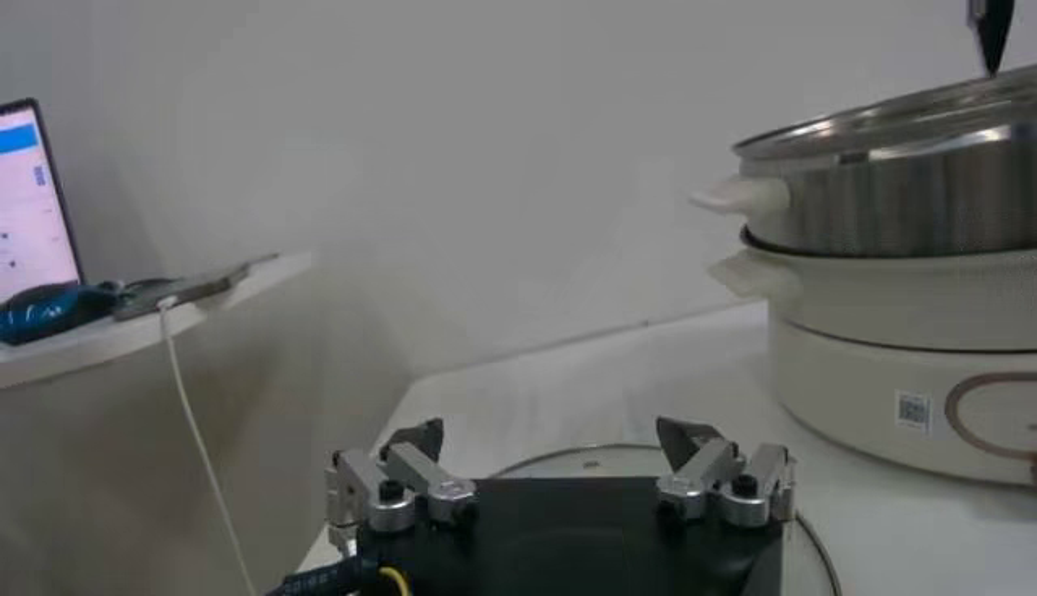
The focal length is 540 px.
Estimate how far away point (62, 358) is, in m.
0.331
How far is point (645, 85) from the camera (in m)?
0.649
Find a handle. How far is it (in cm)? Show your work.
Location: (754, 276)
Opposite edges: (748, 296), (763, 258)
Span in pixels = sqrt((763 - 748)^2 + (296 - 258)^2) = 41 px
Actual span: about 2.9 cm
Depth = focal length * actual span / span in pixels = 540 * 2.9 / 41 = 38.2 cm
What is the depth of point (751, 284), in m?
0.363
